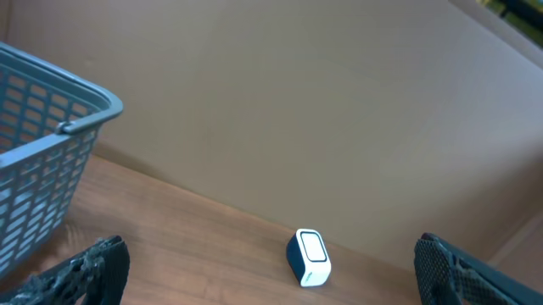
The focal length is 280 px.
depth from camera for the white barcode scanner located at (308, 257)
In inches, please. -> 26.9
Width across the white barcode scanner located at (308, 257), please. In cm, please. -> 10.0
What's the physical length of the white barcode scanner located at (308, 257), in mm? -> 144
